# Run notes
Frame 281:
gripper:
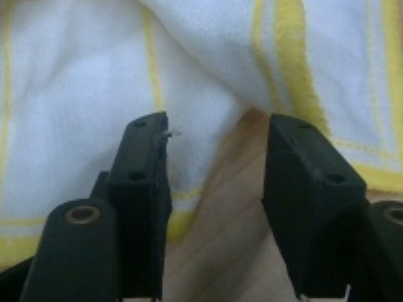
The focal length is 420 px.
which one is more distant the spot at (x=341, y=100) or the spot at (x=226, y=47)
The spot at (x=341, y=100)

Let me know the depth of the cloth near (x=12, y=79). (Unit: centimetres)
12.7 centimeters

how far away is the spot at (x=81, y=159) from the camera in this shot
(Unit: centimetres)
11.3 centimeters

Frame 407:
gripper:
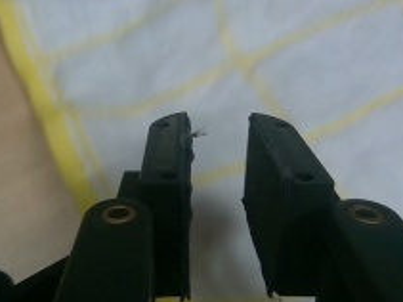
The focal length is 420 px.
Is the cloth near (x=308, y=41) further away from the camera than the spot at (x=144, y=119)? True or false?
True

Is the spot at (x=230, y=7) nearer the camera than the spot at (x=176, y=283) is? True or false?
False

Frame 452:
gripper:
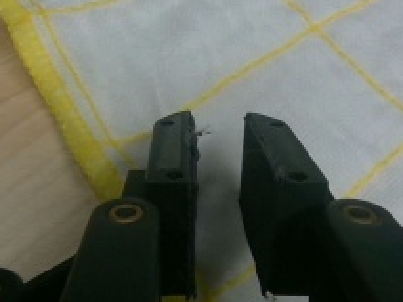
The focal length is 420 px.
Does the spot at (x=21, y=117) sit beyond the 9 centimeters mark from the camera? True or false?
True

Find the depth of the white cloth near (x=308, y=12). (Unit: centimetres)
14.8 centimeters

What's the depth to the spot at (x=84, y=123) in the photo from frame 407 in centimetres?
16.4 centimeters

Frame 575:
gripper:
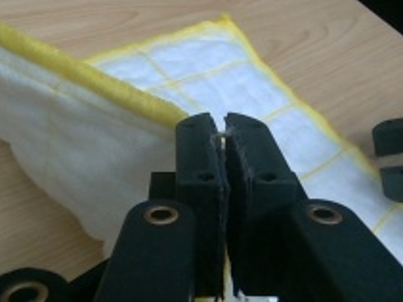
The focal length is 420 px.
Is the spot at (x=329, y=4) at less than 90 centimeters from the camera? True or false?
True

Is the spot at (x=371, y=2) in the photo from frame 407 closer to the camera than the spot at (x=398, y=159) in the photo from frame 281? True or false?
False

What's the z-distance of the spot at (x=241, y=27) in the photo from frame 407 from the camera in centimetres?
19.8 centimeters

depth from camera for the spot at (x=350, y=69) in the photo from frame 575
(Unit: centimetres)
36.1 centimeters

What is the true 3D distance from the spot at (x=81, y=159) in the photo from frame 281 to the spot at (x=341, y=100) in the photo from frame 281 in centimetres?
7.8 centimeters

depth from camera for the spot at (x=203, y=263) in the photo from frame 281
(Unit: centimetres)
10.7 centimeters

